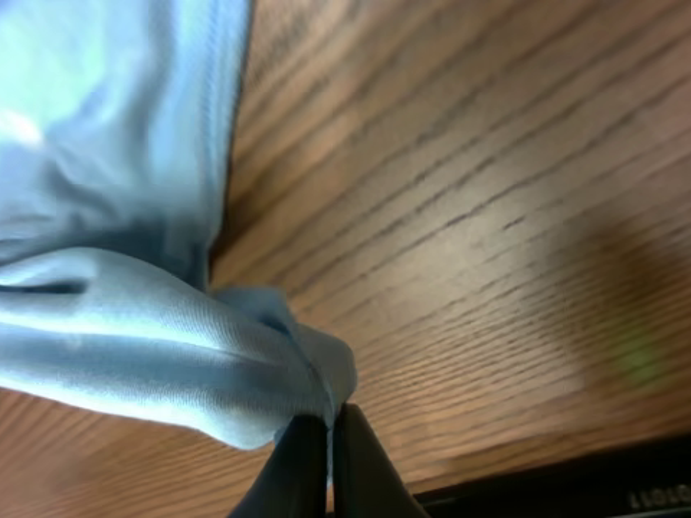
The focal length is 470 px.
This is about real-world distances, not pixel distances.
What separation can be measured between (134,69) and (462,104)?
0.094 meters

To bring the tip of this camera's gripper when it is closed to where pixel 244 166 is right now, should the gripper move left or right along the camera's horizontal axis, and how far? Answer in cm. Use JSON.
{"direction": "left", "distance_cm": 2.9}

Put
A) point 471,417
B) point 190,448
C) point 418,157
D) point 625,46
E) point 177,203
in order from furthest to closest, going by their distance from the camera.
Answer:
point 190,448 → point 471,417 → point 177,203 → point 418,157 → point 625,46

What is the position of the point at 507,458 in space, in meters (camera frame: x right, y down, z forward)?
(0.073, 0.090, 0.212)

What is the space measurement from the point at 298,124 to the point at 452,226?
0.057m

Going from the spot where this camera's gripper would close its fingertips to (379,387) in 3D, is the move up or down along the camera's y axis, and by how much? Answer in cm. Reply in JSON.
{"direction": "down", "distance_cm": 2.0}

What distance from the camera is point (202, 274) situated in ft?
0.573

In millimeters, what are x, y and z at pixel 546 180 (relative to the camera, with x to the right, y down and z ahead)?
(58, -23, 137)

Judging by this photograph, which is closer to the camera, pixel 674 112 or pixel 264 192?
pixel 674 112

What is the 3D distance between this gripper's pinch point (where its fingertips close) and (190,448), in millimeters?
189

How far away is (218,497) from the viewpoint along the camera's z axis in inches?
10.94

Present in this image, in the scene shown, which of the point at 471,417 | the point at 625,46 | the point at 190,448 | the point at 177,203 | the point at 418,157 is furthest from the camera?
the point at 190,448

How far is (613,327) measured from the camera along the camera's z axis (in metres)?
0.163

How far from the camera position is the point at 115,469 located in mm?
280

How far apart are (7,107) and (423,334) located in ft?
0.533

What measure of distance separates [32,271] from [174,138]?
0.079 metres

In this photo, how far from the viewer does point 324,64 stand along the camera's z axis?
127 mm

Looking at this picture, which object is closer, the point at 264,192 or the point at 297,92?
the point at 297,92

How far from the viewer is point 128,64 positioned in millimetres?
131

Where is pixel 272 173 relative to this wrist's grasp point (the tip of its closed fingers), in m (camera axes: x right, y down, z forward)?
(-0.020, -0.062, 0.053)

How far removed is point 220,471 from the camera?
25.9 centimetres

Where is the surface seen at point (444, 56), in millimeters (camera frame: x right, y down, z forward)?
(25, -52, 121)

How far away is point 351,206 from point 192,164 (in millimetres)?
53

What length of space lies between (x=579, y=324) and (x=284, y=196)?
0.363ft

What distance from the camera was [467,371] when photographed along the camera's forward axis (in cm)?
18.6

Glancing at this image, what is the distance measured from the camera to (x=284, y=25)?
122 millimetres

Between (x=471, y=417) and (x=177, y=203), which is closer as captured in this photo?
(x=177, y=203)
